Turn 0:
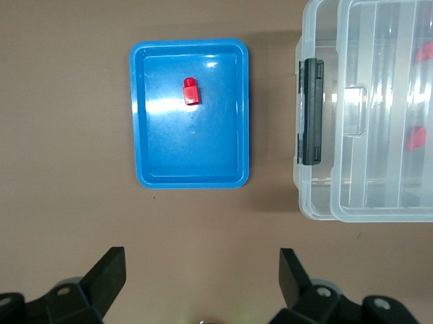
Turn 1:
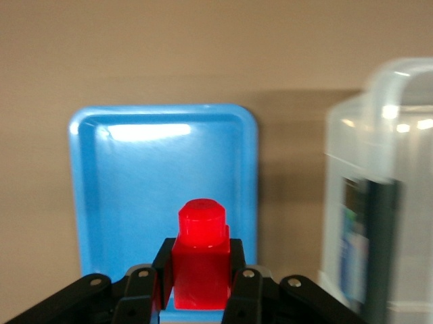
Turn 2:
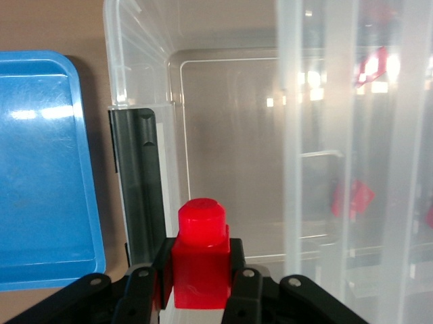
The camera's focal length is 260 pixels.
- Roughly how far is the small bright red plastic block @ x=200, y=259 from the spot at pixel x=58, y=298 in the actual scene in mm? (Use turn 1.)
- 64 mm
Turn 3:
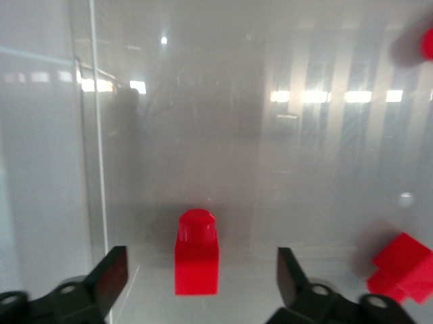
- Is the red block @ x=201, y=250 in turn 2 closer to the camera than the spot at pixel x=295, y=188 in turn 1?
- Yes
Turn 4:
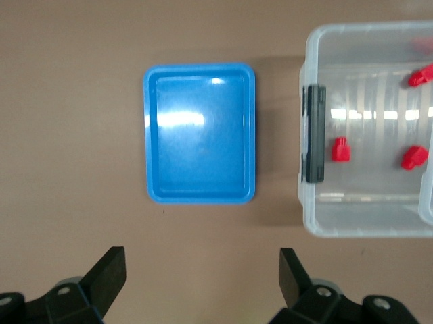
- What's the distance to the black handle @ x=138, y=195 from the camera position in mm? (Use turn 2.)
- 220 mm
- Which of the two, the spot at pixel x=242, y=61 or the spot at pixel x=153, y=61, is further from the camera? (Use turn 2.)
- The spot at pixel x=242, y=61
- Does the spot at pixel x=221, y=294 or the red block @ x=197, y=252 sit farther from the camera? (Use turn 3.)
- The spot at pixel x=221, y=294
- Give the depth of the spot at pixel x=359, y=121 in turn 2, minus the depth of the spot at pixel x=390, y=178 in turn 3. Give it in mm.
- 178 mm
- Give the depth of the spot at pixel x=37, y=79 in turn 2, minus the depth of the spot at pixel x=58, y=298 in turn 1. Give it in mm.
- 255 mm
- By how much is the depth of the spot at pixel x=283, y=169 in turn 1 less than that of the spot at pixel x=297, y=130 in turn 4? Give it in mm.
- 244 mm
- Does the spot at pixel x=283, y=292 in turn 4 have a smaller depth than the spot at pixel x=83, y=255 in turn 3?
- Yes
